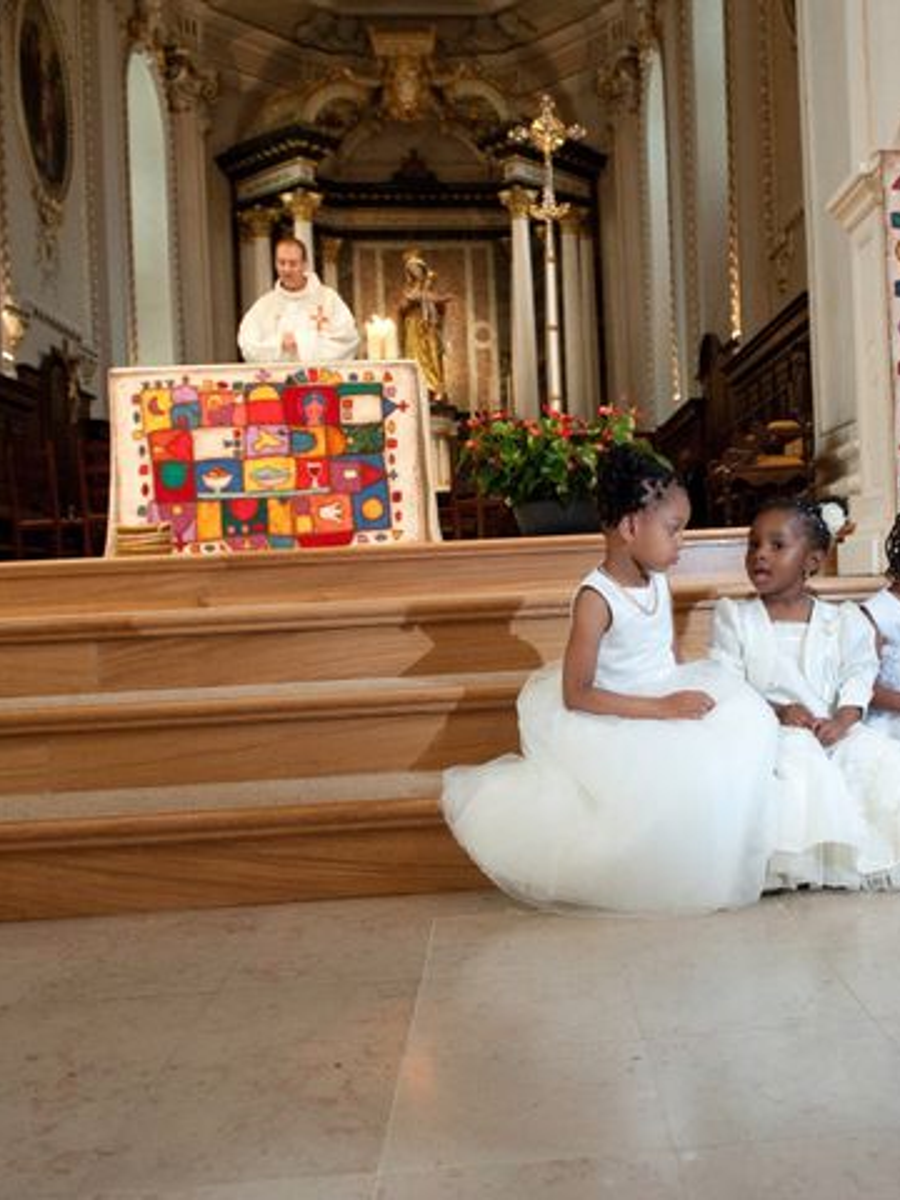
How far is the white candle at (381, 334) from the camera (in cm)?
741.4
